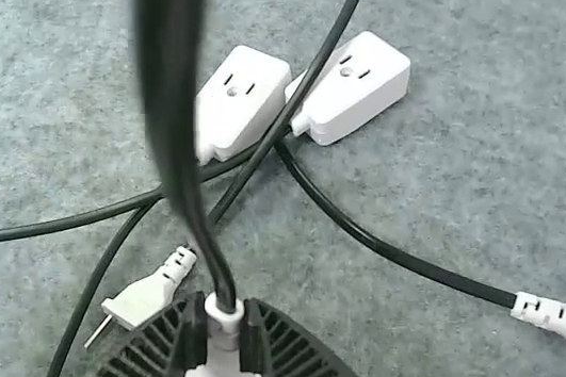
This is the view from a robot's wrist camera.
**Question:** Whats the length of the white plug located at (365, 76)
I need it in meters. Format: JSON
**Answer:** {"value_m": 0.062}

**Question:** Give me the width of the white plug located at (365, 76), please. I need it in meters. Format: JSON
**Answer:** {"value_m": 0.035}

**Question:** Along the viewing direction, how far away is the white plug located at (365, 76) in meters? Format: JSON
**Answer:** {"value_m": 0.233}

